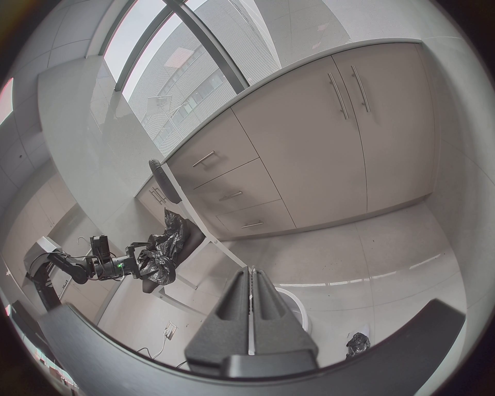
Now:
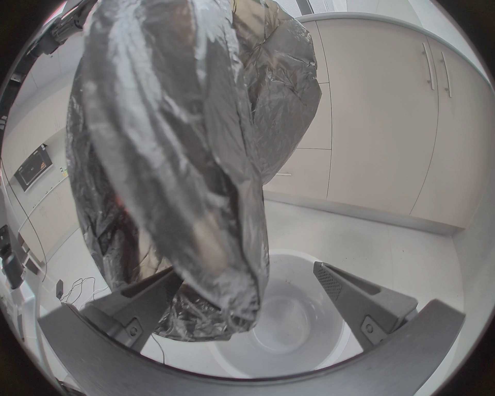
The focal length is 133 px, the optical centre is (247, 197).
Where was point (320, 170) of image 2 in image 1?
[281, 212]
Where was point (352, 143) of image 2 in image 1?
[294, 190]
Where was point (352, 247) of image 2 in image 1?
[328, 255]
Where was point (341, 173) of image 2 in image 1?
[296, 209]
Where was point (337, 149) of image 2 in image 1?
[285, 197]
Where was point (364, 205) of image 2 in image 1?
[325, 221]
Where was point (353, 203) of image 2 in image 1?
[316, 223]
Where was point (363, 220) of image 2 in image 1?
[333, 227]
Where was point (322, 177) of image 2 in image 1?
[285, 216]
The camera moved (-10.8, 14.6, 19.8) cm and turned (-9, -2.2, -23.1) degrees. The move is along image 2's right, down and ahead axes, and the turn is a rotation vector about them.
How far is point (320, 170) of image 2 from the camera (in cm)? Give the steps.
Match in image 1: (281, 212)
Lens distortion: too large to triangulate
Depth ~ 47.2 cm
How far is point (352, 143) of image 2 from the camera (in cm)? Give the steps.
Match in image 1: (294, 190)
Lens distortion: too large to triangulate
Depth ~ 35.1 cm
